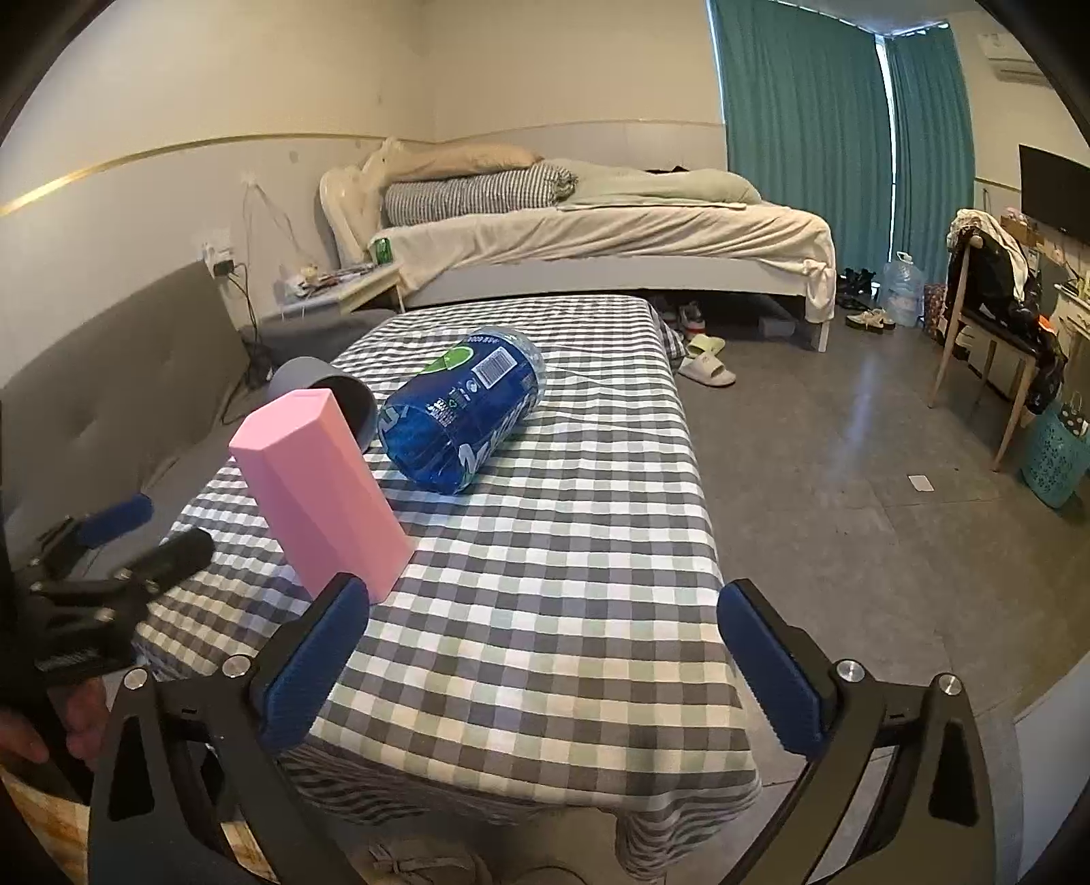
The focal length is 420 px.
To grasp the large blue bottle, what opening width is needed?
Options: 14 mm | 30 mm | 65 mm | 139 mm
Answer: 65 mm
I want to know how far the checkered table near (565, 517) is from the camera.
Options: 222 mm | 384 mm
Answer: 222 mm
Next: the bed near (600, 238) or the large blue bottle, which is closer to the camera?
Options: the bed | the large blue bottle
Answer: the large blue bottle
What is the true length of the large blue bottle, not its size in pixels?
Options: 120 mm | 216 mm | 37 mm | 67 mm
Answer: 120 mm
